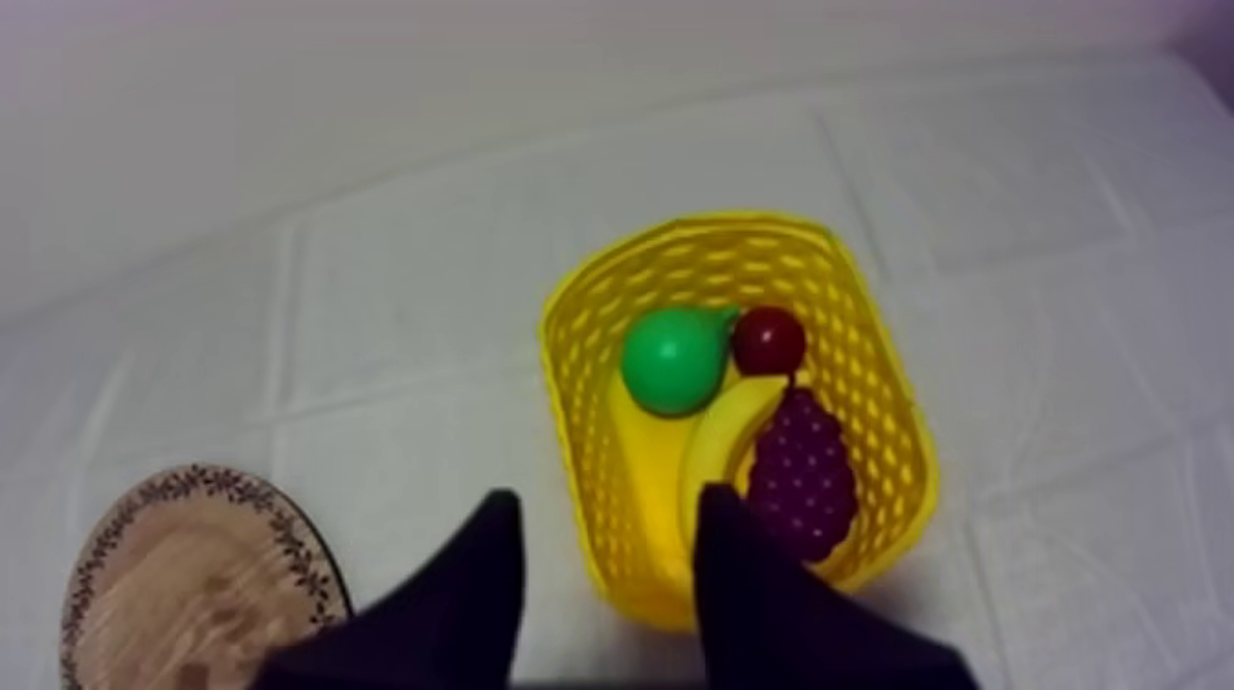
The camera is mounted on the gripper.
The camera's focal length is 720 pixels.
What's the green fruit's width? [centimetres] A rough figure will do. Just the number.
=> 6
